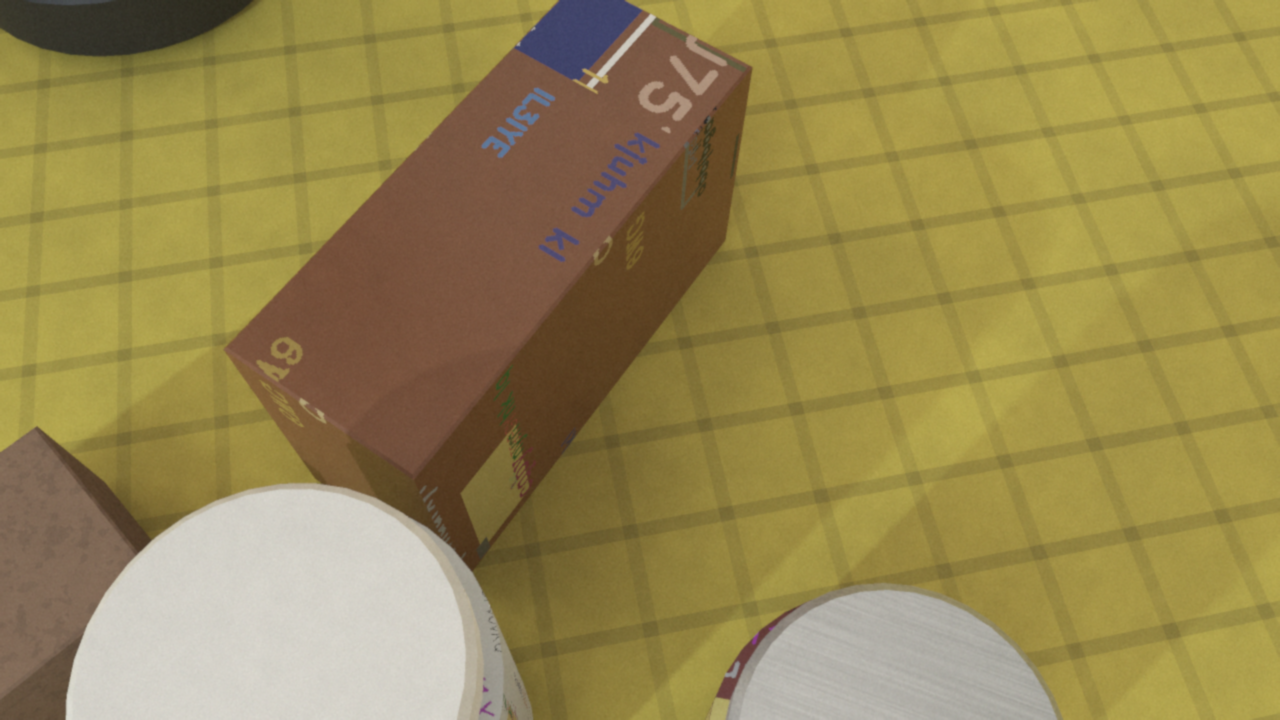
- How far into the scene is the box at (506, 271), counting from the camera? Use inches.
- around 11.0 inches
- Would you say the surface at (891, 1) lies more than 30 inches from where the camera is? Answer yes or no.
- no
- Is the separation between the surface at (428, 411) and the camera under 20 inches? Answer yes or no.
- yes
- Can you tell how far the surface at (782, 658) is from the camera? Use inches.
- around 8.7 inches
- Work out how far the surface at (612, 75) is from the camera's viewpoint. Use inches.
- around 12.2 inches
